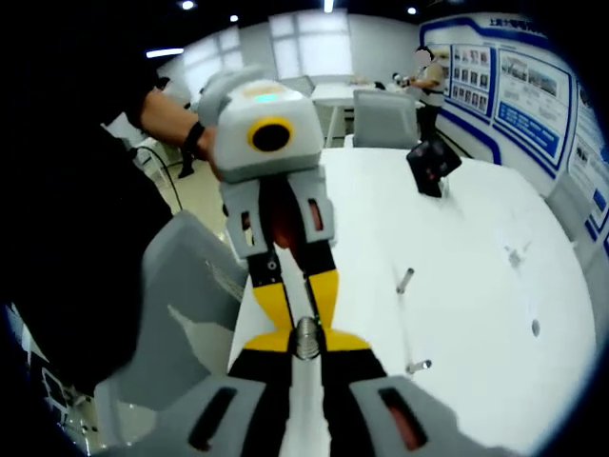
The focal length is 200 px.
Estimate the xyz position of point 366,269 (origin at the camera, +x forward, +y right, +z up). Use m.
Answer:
(0.330, 0.101, -0.058)

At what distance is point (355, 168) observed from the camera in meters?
0.562

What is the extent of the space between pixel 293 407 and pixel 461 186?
68.0 centimetres

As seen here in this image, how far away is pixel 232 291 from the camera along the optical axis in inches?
13.91

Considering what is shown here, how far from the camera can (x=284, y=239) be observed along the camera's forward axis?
16.5 cm

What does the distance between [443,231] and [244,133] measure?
0.427 meters

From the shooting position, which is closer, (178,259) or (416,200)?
(178,259)

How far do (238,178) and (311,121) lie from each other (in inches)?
2.65

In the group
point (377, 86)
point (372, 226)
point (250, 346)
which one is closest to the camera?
point (250, 346)

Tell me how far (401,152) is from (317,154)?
643mm

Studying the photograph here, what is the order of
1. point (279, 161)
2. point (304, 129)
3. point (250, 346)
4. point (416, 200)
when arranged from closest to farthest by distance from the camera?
point (250, 346), point (304, 129), point (279, 161), point (416, 200)

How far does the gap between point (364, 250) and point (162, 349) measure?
387 millimetres

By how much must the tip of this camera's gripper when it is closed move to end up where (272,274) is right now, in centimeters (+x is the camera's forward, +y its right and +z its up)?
(0.5, -2.8, 3.6)

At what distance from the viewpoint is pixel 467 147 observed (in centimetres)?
209.0

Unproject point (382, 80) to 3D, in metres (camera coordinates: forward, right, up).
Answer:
(3.010, 1.537, 3.229)

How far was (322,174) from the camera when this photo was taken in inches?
6.01

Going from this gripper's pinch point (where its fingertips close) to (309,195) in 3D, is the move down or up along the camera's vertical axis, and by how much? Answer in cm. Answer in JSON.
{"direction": "up", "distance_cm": 9.1}

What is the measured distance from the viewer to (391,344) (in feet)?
0.784

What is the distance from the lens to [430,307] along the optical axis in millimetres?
264

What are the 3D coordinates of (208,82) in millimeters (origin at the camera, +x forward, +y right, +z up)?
(94, -68, 105)

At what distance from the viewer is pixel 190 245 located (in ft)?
0.919

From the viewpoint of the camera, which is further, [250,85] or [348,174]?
[348,174]

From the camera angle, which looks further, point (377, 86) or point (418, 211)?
point (377, 86)

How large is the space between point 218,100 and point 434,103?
2.473 metres

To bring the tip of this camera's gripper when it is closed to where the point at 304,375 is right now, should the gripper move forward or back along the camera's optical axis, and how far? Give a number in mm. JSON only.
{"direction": "forward", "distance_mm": 99}

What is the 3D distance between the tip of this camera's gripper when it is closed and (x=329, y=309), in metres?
0.016

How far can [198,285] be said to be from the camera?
0.296 meters
